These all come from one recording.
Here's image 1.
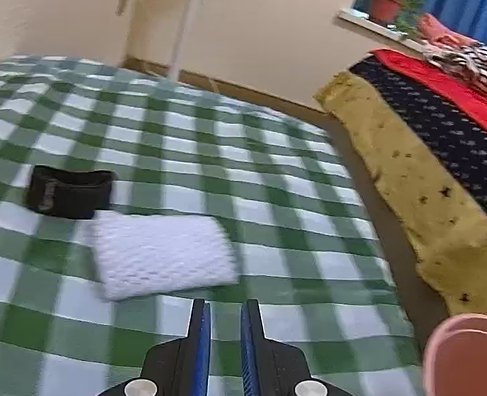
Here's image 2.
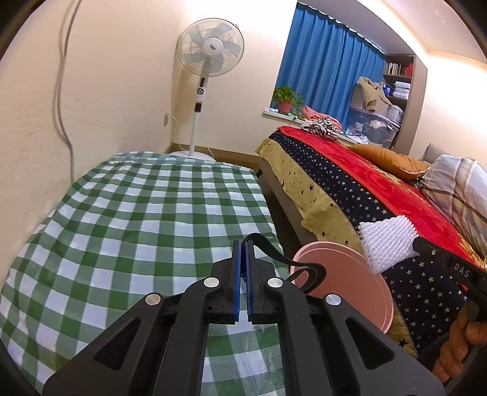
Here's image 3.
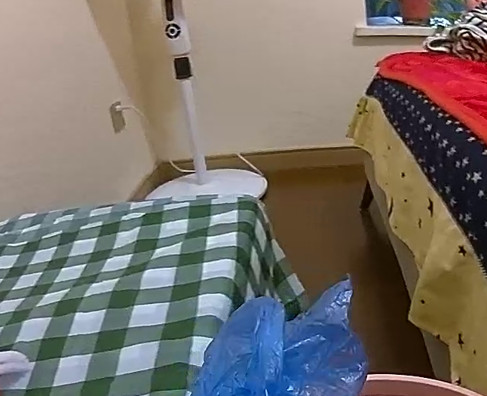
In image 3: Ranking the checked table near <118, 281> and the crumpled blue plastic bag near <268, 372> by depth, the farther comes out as the checked table.
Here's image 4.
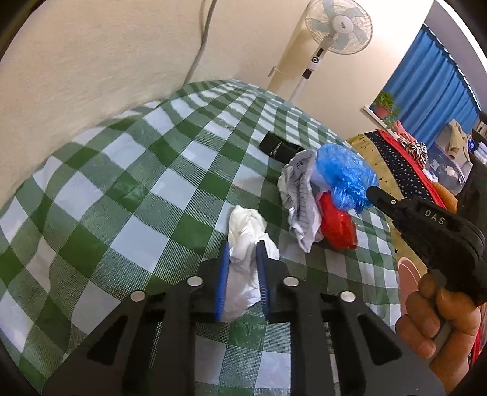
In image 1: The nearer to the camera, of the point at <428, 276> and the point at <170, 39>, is the point at <428, 276>.
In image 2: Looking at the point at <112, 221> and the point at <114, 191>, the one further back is the point at <114, 191>.
